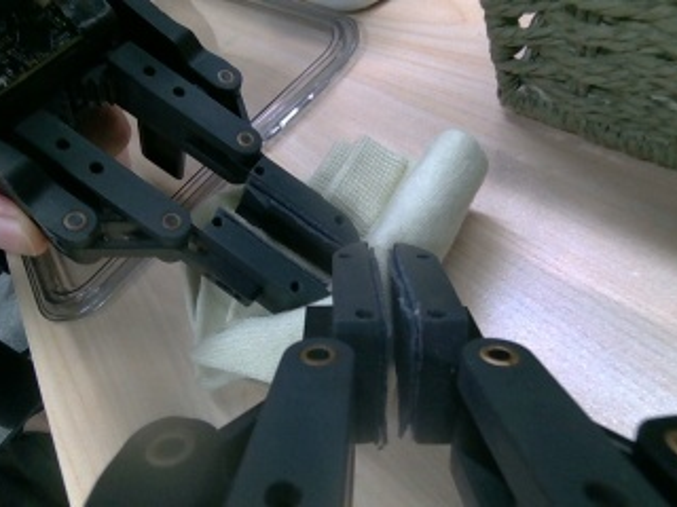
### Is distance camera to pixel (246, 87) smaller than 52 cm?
yes

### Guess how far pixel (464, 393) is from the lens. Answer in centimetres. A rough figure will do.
About 7 cm.

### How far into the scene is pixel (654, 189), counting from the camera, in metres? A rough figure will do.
Somewhere near 0.12 m.

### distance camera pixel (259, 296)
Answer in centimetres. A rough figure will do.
12 cm or so.

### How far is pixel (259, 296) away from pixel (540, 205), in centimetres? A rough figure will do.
Straight line: 9 cm.

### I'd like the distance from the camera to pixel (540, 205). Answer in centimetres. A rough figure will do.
Approximately 14 cm.

